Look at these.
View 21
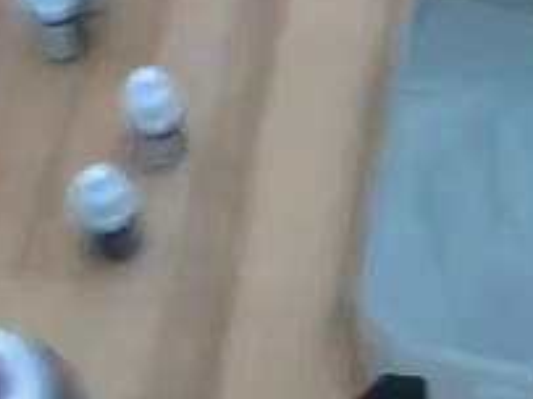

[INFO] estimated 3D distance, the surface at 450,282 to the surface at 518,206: 4 centimeters
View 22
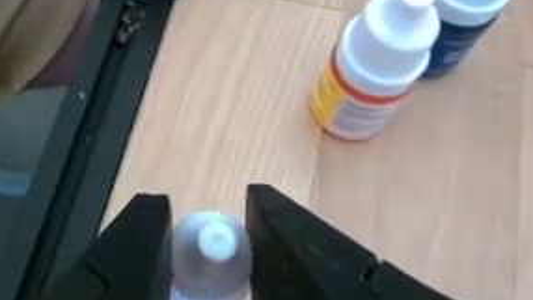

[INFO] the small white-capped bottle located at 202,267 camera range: 10 centimeters
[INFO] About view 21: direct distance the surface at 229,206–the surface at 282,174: 2 centimeters
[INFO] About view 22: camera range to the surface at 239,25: 16 centimeters
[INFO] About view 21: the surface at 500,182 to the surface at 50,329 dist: 17 centimeters
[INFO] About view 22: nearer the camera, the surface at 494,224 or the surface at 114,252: The surface at 114,252
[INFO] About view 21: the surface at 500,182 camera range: 32 centimeters
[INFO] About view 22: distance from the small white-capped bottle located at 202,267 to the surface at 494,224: 8 centimeters
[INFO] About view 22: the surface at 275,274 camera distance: 9 centimeters
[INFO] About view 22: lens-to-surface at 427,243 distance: 15 centimeters
